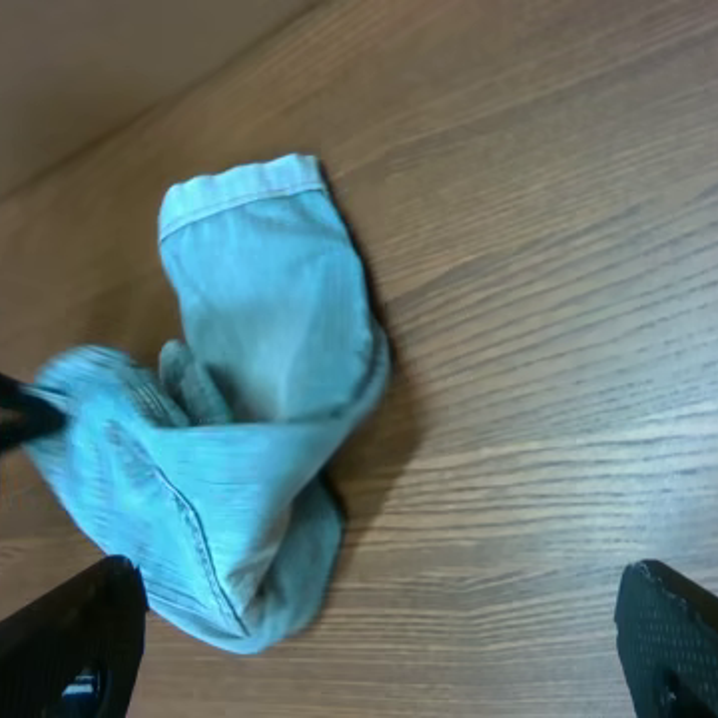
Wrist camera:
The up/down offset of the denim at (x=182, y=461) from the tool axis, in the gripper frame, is 5.2 inches down.
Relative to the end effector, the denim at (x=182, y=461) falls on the left.
